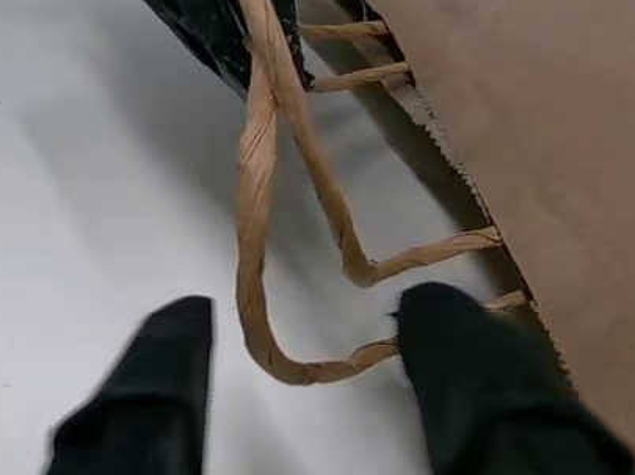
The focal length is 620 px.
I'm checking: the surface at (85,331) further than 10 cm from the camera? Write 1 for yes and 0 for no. 1
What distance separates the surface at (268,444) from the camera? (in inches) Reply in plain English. The camera is separated from the surface at (268,444) by 5.9 in.
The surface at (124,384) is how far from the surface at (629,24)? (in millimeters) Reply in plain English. Measured in 3D, the distance from the surface at (629,24) to the surface at (124,384) is 123 mm.
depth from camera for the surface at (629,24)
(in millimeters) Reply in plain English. From where the picture was taken, the surface at (629,24) is about 133 mm away.
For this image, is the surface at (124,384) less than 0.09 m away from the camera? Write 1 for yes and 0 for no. 1
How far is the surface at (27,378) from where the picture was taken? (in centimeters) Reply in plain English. The surface at (27,378) appears at a camera distance of 16.0 cm.
